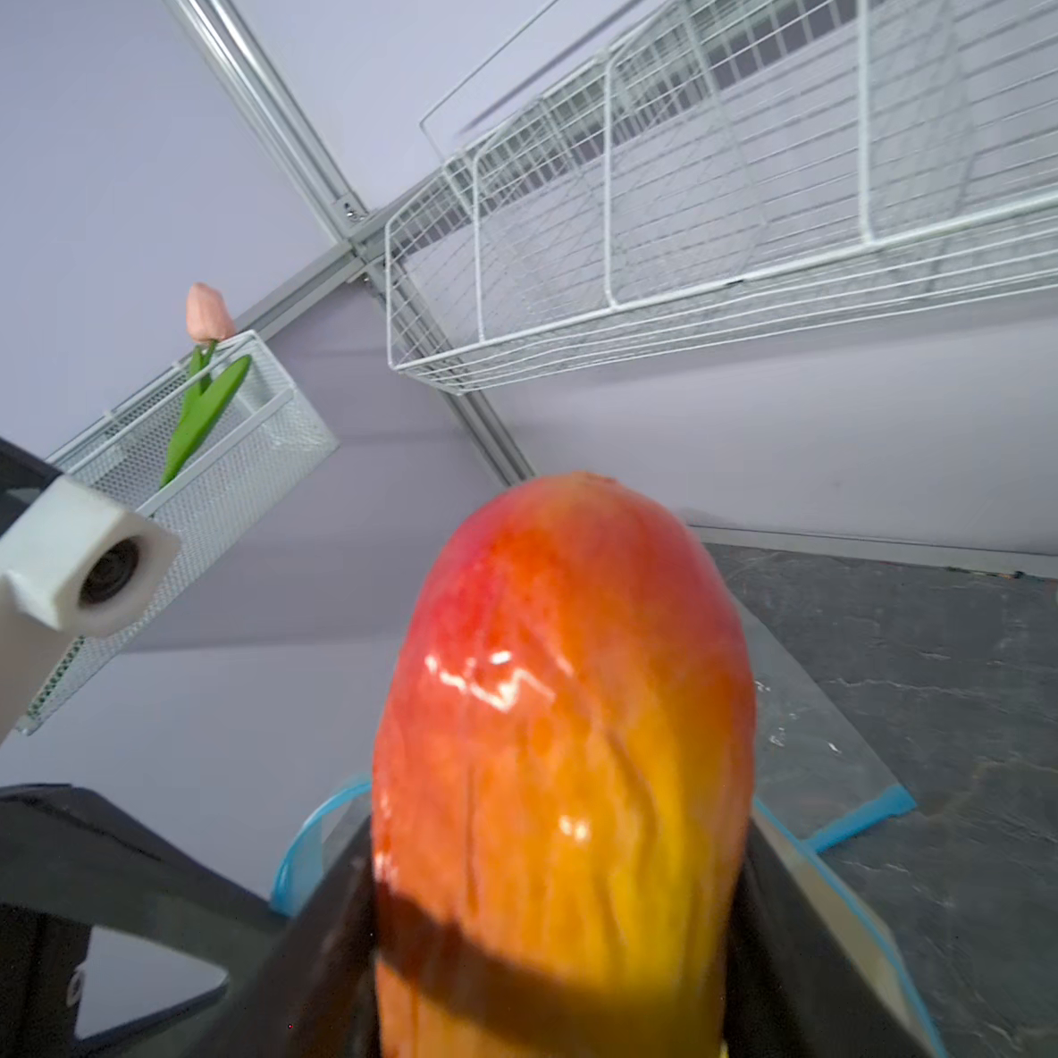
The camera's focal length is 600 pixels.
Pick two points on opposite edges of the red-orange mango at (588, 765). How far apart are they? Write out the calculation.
Real size: about 4.8 cm
Endpoints: (373, 765), (754, 765)
Size in pixels = 754 - 373 = 381 px
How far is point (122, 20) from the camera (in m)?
0.545
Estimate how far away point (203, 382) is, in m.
0.491
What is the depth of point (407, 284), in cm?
68.5
